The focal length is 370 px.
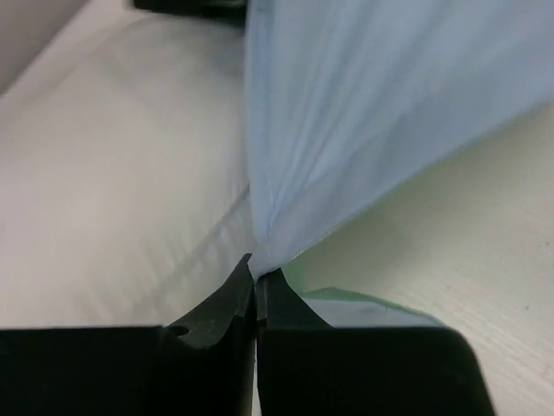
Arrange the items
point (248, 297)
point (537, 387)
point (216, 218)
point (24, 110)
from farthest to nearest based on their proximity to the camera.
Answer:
point (24, 110) > point (216, 218) > point (537, 387) > point (248, 297)

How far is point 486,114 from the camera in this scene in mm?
326

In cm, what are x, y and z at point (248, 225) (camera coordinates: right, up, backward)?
(-2.9, -1.8, -36.5)

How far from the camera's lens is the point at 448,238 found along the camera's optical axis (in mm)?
314

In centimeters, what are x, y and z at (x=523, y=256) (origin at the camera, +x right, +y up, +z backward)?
(20.2, -4.0, -29.6)

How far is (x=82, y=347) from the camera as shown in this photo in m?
0.03

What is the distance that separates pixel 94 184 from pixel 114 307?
15.4 centimetres

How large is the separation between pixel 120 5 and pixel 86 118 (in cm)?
19.6

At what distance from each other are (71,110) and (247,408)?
53.0 centimetres

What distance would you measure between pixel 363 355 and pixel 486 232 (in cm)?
32.5

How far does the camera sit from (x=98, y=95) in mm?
481

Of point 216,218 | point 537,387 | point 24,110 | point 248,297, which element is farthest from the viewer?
point 24,110

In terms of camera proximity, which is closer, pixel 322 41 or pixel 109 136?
pixel 322 41

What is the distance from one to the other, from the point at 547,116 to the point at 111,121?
1.547ft

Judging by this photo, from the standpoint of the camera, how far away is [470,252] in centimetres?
30.7

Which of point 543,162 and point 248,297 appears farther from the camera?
point 543,162

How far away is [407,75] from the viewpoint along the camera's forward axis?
323 mm

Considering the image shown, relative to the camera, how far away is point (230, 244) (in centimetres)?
36.4

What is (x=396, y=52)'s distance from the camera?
32.4 cm

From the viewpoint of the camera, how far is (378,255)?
0.32m

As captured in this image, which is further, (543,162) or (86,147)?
(86,147)

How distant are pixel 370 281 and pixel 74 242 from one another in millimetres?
331

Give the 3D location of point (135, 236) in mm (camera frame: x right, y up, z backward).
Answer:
(-154, -31, -393)
